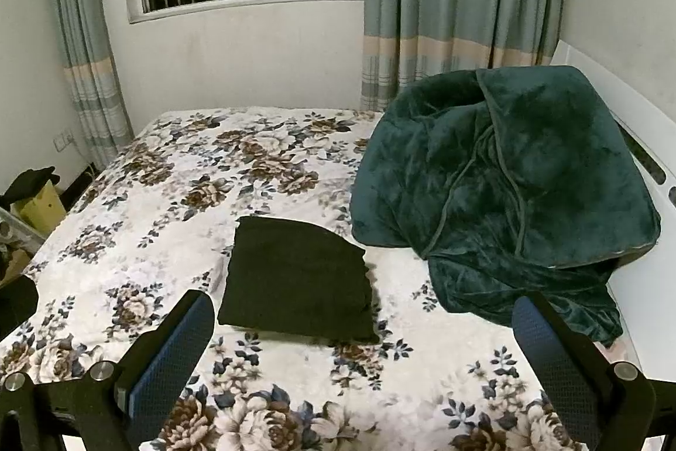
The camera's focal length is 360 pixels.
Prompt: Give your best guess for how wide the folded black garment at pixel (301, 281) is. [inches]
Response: 12.8 inches

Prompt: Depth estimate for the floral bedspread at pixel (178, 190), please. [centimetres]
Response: 112.0 centimetres

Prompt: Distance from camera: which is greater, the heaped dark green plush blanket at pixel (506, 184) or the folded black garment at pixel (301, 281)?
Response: the heaped dark green plush blanket

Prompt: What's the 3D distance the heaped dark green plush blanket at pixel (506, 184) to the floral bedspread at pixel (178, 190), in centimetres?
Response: 102.6 centimetres

